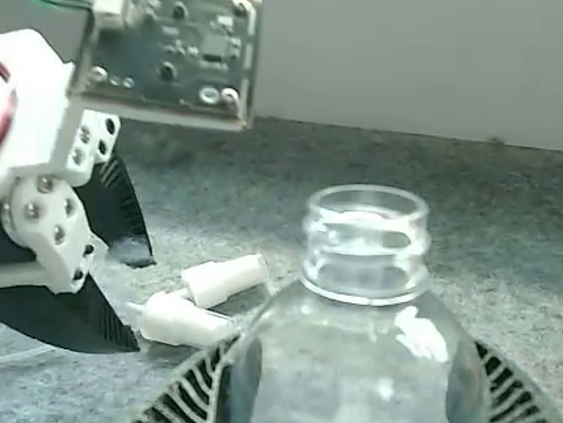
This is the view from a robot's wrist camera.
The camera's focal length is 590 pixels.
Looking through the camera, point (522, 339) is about 0.28 metres away.
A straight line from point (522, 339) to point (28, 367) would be 0.24 metres long.
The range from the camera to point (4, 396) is 0.27 metres.
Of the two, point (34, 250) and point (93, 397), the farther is point (93, 397).
